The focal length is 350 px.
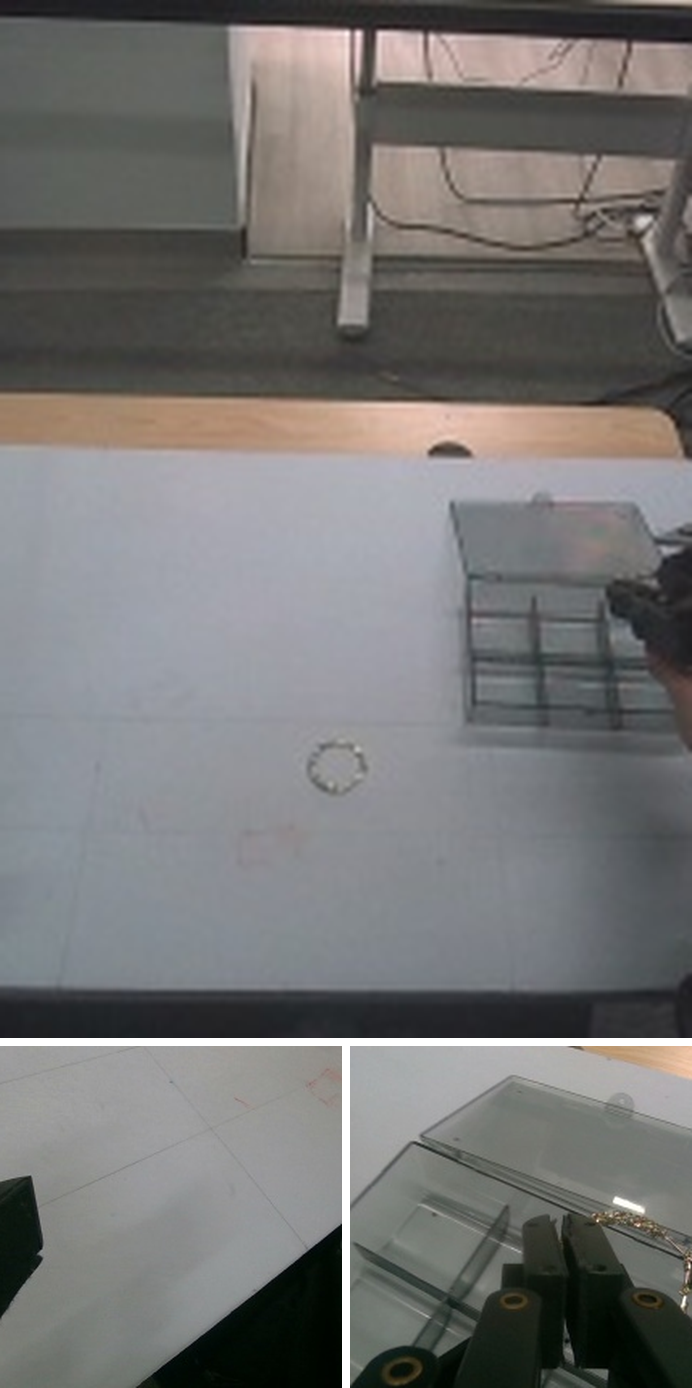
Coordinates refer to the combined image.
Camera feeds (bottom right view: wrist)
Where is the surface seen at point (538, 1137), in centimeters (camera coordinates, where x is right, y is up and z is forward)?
(1.2, 5.7, 25.4)

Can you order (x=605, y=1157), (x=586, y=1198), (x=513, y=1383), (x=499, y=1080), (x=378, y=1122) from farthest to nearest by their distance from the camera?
1. (x=499, y=1080)
2. (x=378, y=1122)
3. (x=605, y=1157)
4. (x=586, y=1198)
5. (x=513, y=1383)

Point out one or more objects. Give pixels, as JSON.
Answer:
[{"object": "clear plastic compartment box", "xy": [387, 1280]}, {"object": "thin gold chain", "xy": [645, 1229]}]

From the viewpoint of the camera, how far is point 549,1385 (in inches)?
6.62

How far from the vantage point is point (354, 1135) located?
26.2cm

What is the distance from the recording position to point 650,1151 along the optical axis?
24.6cm

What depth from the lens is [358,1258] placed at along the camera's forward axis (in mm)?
197

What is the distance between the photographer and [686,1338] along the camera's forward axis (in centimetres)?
5.9

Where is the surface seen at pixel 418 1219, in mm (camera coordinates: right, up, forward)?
(-64, -2, 220)

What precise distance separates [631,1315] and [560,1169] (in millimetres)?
178

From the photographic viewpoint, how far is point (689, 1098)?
0.280 meters

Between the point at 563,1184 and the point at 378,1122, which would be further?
the point at 378,1122

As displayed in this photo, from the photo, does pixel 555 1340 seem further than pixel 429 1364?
Yes

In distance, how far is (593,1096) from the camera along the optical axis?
28.1 centimetres

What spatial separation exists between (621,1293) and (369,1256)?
163 mm

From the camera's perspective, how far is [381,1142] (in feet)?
0.847

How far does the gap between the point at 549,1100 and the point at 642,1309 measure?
236mm
